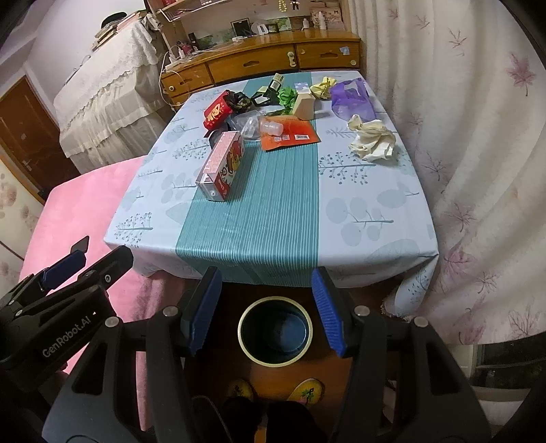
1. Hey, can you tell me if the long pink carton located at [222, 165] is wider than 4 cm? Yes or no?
yes
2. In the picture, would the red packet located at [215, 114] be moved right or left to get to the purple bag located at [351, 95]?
right
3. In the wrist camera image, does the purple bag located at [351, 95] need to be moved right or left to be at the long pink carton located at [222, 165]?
left
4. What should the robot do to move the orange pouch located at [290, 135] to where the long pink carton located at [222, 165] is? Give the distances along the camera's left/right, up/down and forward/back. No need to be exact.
12 cm left / 8 cm down / 7 cm back
